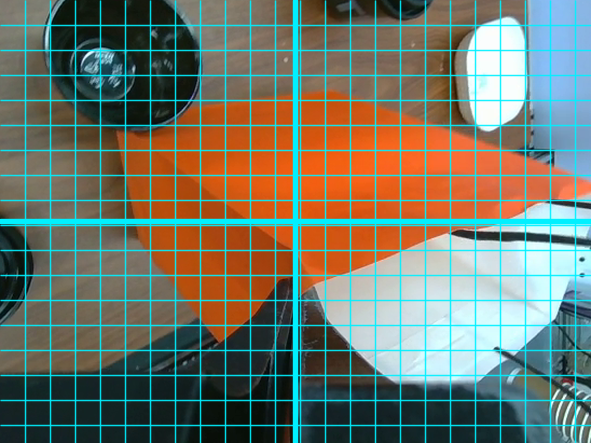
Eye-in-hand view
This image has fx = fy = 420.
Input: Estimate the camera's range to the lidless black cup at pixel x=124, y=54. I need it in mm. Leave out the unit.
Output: 324
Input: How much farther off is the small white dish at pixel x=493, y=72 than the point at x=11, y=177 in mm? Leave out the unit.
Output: 238
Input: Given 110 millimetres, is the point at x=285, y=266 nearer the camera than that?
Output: No.
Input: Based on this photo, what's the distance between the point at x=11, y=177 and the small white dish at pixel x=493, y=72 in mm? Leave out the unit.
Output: 565
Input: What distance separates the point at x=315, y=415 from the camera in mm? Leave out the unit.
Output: 34
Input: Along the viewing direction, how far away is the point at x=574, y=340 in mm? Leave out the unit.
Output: 835
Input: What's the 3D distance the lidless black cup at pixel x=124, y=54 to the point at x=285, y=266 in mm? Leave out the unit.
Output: 263
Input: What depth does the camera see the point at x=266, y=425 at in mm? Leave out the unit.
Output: 64
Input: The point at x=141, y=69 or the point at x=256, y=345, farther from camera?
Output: point at x=141, y=69
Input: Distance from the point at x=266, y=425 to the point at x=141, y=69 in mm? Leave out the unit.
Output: 320
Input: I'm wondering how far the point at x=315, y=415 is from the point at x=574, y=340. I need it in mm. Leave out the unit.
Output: 1013
